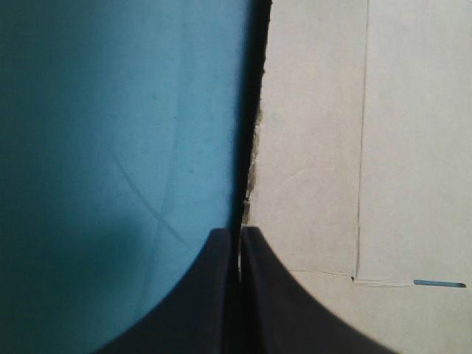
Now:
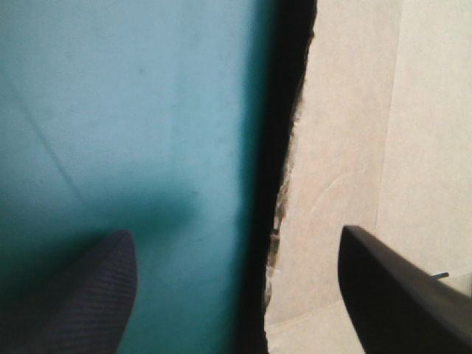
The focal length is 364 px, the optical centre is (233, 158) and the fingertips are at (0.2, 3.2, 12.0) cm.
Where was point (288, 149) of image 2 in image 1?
[253, 143]
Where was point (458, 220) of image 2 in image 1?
[470, 234]
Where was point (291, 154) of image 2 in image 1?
[255, 146]
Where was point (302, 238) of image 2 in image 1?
[270, 208]
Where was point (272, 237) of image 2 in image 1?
[245, 203]
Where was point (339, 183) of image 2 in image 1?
[305, 174]
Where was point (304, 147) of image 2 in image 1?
[265, 143]
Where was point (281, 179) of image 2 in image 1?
[250, 163]
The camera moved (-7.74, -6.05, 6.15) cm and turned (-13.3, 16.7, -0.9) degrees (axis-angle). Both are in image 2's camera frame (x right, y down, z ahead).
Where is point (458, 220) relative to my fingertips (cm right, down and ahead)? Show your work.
Match in image 1: (470, 234)
Lens distortion: small
With the camera's turn undone = (470, 234) rotated by (13.3, -16.7, 0.9) degrees = (336, 146)
Disparity in x = 336 - 458 = -122 px
Pixels from centre = 336 - 233 = 103 px
Depth = (focal length * move right - pixels from centre * move ahead) / disparity = (364 * (-7.74) - 103 * 6.15) / (-122) = (-2817.36 - 633.45) / (-122) = -3450.81 / (-122) = 28.3 cm
Right of the camera ≈ 17.3 cm
Down from the camera ≈ 4.8 cm
Offset = (right, down, depth) - fingertips = (17.3, 4.8, 28.3) - (0.2, 3.2, 12.0) = (17.1, 1.6, 16.3) cm
If I closed now, would that point be between the fingertips? no
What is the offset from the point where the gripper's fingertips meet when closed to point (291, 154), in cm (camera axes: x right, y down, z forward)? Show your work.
Match in image 1: (255, 146)
Lens distortion: small
With the camera's turn undone = (255, 146) rotated by (13.3, -16.7, 0.9) degrees = (147, 57)
Disparity in x = 147 - 291 = -144 px
Pixels from centre = 147 - 233 = -86 px
Depth = (focal length * move right - pixels from centre * move ahead) / disparity = (364 * (-7.74) - (-86) * 6.15) / (-144) = (-2817.36 - (-528.9)) / (-144) = -2288.46 / (-144) = 15.9 cm
Right of the camera = (x - centre x) * depth / focal length = (291 - 233) * 15.9 / 364 = 2.5 cm
Down from the camera = (y - centre y) * depth / focal length = (154 - 158) * 15.9 / 364 = -0.2 cm
Offset = (right, down, depth) - fingertips = (2.5, -0.2, 15.9) - (0.2, 3.2, 12.0) = (2.3, -3.4, 3.9) cm
If I closed now, would that point be between the fingertips? no
